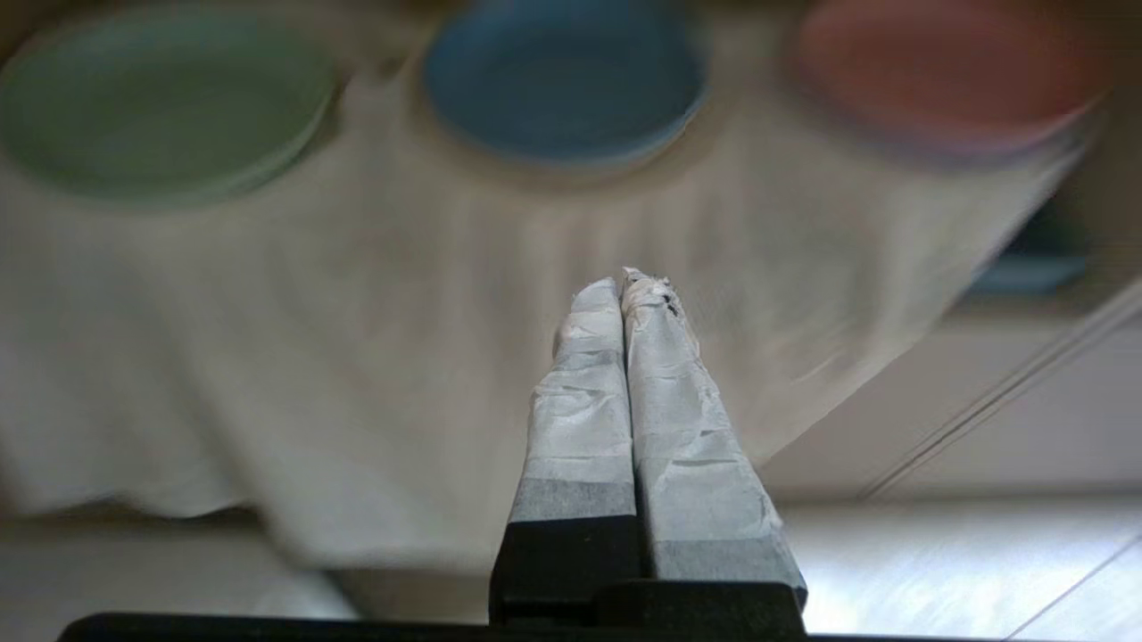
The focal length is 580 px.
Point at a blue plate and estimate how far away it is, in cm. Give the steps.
Pixel: (566, 81)
Opposite edges: (423, 82), (704, 82)
Span in the image = 704 - 423 = 281 px
Physical span ~ 18.8 cm
Distance from the camera = focal length * physical span / span in the image = 580 * 18.8 / 281 = 38.8 cm
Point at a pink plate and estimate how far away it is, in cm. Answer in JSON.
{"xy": [946, 81], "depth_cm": 43.0}
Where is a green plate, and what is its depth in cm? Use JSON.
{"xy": [165, 102], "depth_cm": 39.8}
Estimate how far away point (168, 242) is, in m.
0.346
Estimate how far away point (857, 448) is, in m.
0.637
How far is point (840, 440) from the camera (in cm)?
62.4
